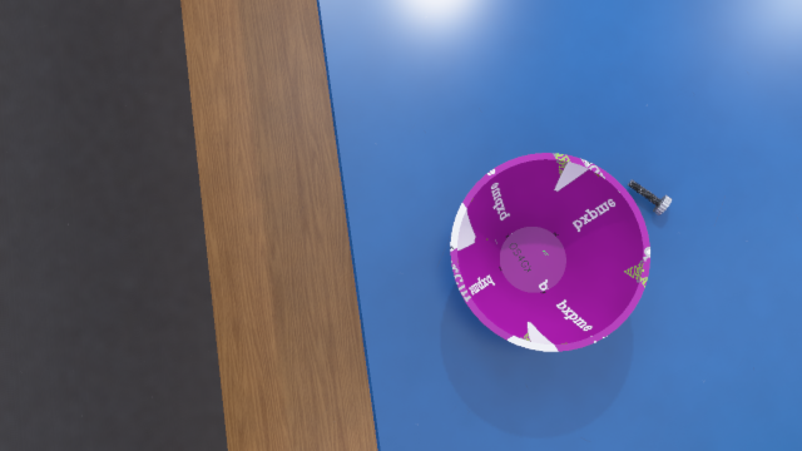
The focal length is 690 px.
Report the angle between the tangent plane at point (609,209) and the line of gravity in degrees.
26
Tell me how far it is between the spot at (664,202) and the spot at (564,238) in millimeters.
72
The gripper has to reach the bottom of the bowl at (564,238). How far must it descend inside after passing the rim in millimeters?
56
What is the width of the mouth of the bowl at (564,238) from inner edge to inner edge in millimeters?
114
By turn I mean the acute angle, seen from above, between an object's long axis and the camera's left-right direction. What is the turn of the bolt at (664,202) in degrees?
37
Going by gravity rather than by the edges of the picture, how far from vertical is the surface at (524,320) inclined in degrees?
33
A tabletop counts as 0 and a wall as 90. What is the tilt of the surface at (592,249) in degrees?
53
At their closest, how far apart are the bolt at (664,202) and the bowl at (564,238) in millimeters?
43
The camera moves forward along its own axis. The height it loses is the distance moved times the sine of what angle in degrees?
81
